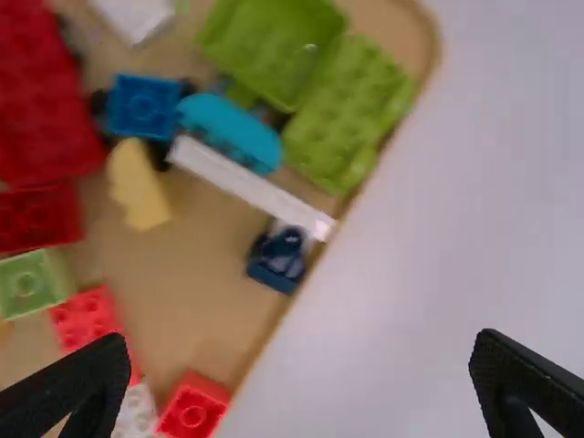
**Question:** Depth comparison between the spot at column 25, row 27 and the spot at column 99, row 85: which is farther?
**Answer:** The spot at column 99, row 85 is further away.

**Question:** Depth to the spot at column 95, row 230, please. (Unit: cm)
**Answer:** The depth is 21.7 cm.

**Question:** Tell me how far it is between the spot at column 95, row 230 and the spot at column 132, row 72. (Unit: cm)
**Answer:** About 10.0 cm, straight-line.

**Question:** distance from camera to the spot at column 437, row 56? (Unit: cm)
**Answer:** The depth is 26.6 cm.

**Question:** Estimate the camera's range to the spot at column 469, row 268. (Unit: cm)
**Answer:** Roughly 28.2 cm from the viewpoint.

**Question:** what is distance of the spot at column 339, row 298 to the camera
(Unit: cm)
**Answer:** 25.8 cm.

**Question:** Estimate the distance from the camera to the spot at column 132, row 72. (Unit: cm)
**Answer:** 21.9 cm, roughly.

